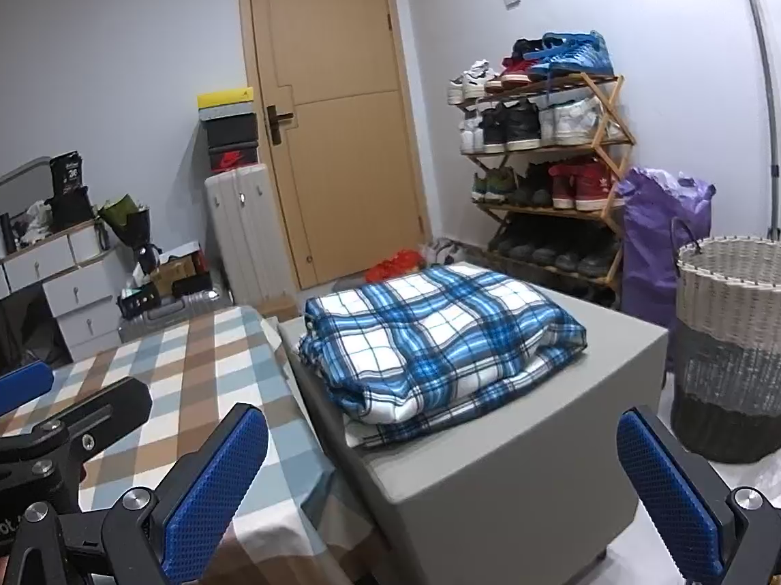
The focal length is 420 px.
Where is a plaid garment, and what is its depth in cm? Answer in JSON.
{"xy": [425, 352], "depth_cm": 36.2}
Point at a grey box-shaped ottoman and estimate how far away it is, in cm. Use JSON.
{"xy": [493, 509], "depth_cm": 32.5}
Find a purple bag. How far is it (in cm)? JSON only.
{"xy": [656, 198], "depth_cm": 93.8}
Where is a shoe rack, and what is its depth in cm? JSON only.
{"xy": [576, 81], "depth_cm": 104.3}
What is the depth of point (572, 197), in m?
1.201
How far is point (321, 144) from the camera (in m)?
2.086
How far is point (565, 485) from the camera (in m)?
0.377
